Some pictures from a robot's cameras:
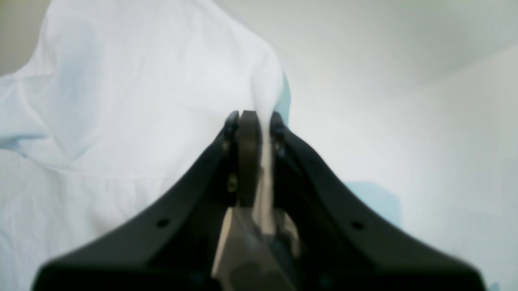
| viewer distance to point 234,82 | 12.4 cm |
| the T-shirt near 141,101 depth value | 13.5 cm |
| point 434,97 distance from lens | 10.2 cm |
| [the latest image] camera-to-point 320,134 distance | 11.2 cm |
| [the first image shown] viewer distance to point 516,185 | 9.2 cm |
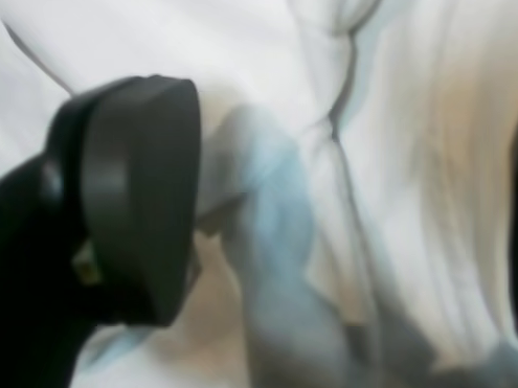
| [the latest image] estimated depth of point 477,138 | 9.7 cm |
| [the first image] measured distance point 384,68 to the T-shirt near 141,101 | 13.6 cm |
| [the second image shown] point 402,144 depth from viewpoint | 10.4 cm |
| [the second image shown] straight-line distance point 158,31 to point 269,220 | 4.9 cm |
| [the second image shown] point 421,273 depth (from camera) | 10.7 cm |
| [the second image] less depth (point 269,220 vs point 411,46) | point 411,46 |
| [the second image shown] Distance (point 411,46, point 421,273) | 4.3 cm |
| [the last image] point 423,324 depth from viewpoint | 10.9 cm |
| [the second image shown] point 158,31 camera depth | 13.0 cm |
